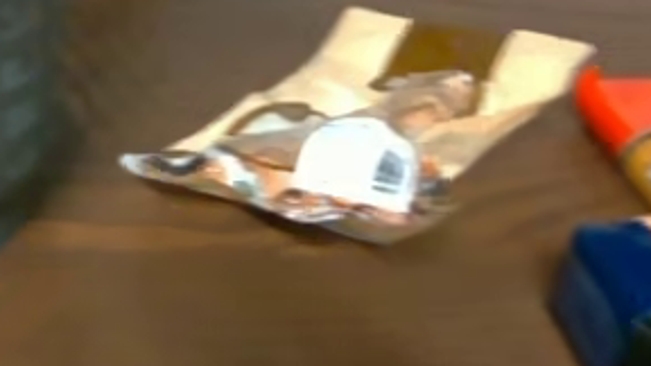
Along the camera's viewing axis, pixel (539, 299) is 0.34 m out.
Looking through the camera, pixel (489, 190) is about 0.39 m away.
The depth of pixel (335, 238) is 0.35 m.
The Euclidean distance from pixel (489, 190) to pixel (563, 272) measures 0.08 m.
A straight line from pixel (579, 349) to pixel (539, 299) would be 0.03 m long.
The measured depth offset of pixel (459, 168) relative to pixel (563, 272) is 0.08 m.
